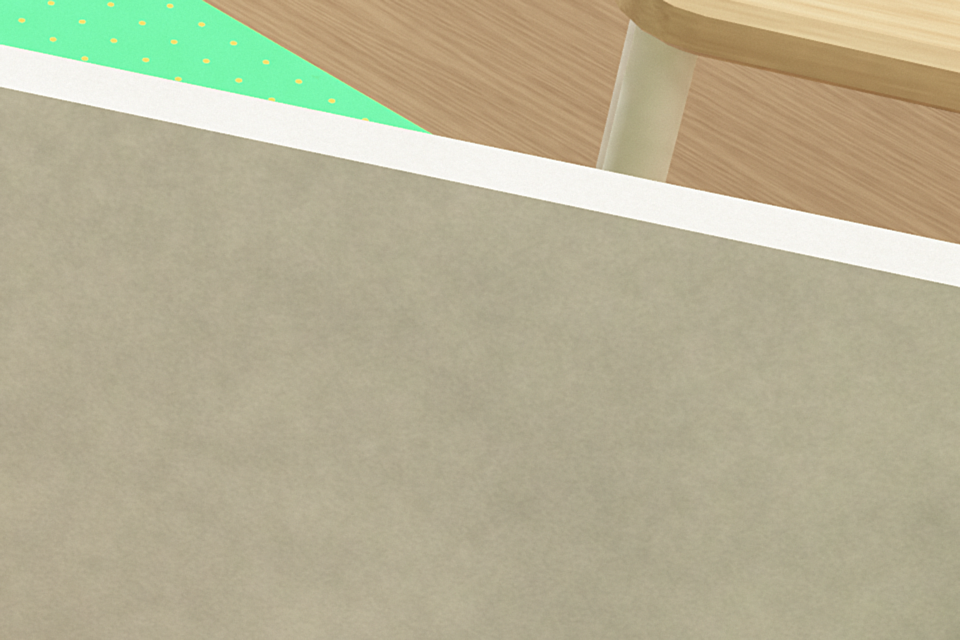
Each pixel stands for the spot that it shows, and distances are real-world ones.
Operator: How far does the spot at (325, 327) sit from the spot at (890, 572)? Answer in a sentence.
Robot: The distance of the spot at (890, 572) from the spot at (325, 327) is about 79 mm.
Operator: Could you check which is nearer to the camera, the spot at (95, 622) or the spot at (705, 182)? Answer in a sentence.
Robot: The nearer to the camera, of the spot at (95, 622) and the spot at (705, 182), is the spot at (95, 622).
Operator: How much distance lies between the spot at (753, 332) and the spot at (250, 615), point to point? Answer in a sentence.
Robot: The segment joining the spot at (753, 332) and the spot at (250, 615) has a length of 88 mm.
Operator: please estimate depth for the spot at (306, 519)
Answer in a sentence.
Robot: Seen from the camera, the spot at (306, 519) lies at a depth of 328 mm.
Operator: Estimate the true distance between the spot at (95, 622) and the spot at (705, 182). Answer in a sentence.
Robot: The real-world distance between the spot at (95, 622) and the spot at (705, 182) is approximately 1330 mm.
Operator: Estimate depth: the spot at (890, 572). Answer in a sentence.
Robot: Seen from the camera, the spot at (890, 572) lies at a depth of 319 mm.
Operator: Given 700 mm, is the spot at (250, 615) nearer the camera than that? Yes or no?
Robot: Yes.
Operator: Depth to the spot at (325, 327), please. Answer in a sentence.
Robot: The distance from the camera to the spot at (325, 327) is 305 mm.
